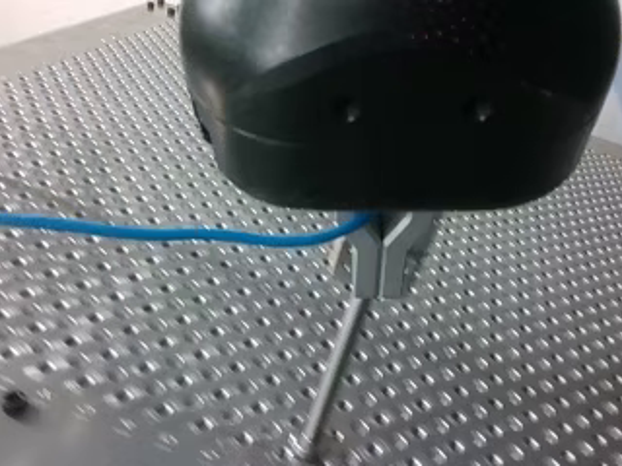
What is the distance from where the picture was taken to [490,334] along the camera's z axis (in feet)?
1.25

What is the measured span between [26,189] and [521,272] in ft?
1.19

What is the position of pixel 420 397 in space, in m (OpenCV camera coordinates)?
(0.060, 0.090, 0.319)

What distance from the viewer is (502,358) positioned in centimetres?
36.1

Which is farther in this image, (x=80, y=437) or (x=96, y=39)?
(x=96, y=39)

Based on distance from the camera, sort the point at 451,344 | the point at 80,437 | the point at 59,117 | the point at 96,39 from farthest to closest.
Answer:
the point at 96,39, the point at 59,117, the point at 451,344, the point at 80,437

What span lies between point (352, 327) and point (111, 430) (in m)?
0.12

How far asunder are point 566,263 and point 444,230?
10.5 centimetres

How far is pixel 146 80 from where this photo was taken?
60.4 cm

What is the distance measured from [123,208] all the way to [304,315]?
149mm

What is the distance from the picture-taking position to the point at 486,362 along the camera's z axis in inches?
13.98

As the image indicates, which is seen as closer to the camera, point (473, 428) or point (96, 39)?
point (473, 428)

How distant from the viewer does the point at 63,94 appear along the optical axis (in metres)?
0.54

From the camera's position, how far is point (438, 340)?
0.36 m

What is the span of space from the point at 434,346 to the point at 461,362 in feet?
0.06

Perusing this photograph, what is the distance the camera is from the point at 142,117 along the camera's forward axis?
1.747 ft

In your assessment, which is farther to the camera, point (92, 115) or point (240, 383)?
point (92, 115)

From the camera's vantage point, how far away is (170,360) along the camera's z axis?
0.31 m

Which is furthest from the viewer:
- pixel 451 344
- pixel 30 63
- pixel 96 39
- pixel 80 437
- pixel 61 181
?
pixel 96 39

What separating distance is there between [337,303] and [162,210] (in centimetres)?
14.1

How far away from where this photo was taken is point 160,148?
491 millimetres

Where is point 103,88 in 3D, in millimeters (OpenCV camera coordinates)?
(-194, -136, 567)

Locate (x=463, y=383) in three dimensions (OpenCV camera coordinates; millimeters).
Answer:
(87, 86, 335)
